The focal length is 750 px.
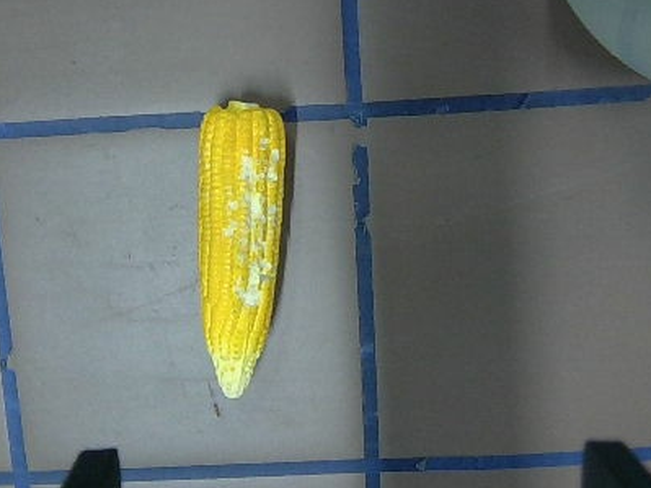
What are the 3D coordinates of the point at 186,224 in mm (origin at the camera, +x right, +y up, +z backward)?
(-89, 13, -481)

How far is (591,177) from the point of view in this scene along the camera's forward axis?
476 millimetres

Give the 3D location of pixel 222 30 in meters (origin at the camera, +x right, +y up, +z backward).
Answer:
(-0.063, 0.131, -0.451)

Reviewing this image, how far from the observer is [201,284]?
45.6 centimetres

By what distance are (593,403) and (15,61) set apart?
43.1cm

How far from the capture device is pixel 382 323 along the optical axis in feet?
1.633

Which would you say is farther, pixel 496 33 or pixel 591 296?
pixel 591 296

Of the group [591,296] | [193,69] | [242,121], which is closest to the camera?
[242,121]

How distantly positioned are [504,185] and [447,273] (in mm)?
66

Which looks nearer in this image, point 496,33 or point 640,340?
point 496,33

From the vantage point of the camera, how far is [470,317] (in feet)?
1.631

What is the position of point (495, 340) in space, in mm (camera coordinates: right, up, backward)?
(110, -62, -501)

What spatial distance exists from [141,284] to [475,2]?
0.275m

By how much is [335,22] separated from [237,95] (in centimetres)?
7.5

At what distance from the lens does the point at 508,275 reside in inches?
19.31

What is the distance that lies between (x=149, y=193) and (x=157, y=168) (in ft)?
0.055

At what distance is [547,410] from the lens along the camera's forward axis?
51.3 centimetres

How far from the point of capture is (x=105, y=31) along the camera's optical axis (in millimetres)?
450

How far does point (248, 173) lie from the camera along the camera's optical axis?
0.427 metres

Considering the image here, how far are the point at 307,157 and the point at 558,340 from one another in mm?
201

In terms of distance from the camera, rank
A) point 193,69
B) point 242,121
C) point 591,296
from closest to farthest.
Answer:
point 242,121 < point 193,69 < point 591,296

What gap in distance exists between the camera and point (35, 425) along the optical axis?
513 mm

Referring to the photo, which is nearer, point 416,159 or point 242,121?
point 242,121
